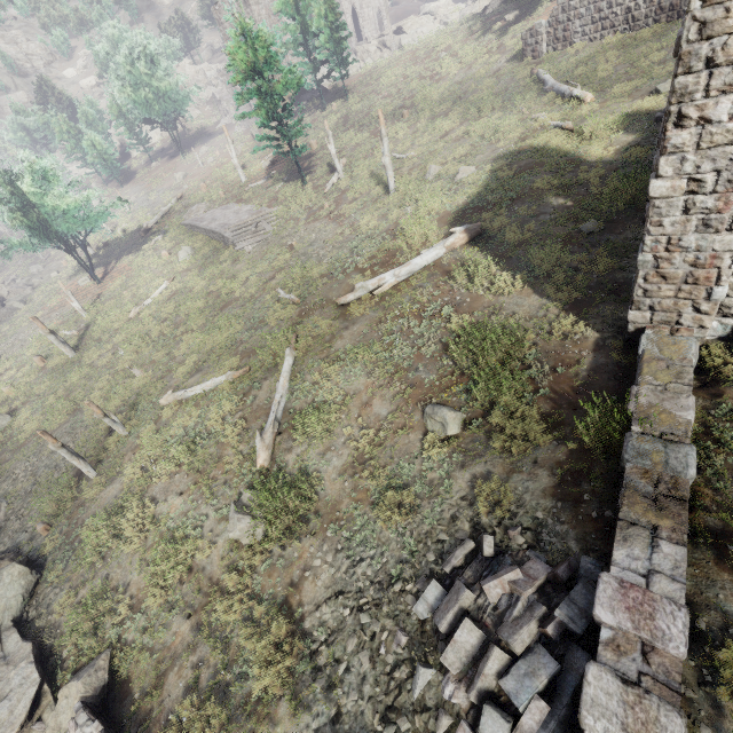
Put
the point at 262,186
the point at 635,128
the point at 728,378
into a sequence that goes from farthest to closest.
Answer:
the point at 262,186 → the point at 635,128 → the point at 728,378

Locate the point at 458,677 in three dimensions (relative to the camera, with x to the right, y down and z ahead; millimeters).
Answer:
(1287, 4342, 5117)

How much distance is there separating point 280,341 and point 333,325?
214 cm

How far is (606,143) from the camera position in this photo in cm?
1343

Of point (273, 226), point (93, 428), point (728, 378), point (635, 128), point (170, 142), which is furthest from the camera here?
point (170, 142)

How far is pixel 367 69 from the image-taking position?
1549 inches

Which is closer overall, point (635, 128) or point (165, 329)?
point (635, 128)

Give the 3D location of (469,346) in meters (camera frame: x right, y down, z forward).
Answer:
(2.53, -0.49, 9.05)

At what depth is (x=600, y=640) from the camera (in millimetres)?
4367

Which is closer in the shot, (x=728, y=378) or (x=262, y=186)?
(x=728, y=378)

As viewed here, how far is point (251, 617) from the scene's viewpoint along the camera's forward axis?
296 inches

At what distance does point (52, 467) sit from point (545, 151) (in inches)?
914

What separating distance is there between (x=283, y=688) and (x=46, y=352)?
28014mm

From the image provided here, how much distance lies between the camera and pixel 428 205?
14.3 metres

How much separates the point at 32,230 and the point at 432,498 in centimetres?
3339

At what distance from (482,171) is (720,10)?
37.3ft

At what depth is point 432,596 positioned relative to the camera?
6.16 meters

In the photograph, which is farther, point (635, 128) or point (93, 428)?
point (93, 428)

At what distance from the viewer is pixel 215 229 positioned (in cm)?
2652

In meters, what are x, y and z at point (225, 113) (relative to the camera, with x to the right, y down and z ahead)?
(-24.29, -43.37, 62.94)

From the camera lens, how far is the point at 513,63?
23.2 m

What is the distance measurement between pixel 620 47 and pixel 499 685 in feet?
88.0

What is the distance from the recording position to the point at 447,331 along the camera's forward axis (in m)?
10.7
